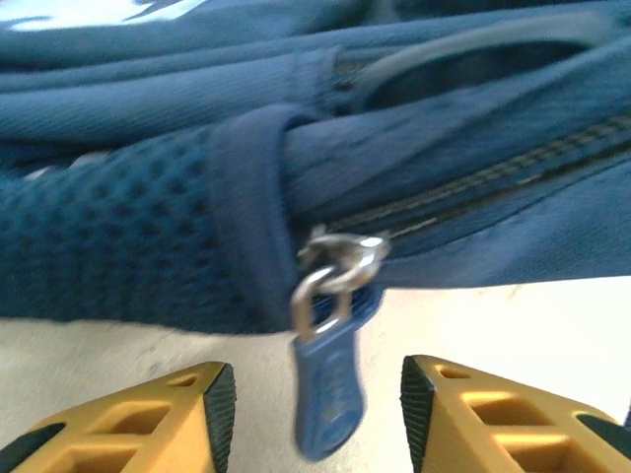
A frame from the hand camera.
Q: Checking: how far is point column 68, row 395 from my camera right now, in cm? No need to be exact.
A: around 13 centimeters
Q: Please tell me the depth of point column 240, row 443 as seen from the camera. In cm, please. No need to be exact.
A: around 13 centimeters
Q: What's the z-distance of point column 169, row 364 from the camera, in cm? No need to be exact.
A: around 14 centimeters
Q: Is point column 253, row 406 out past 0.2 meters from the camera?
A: no
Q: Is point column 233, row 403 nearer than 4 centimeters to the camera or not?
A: no
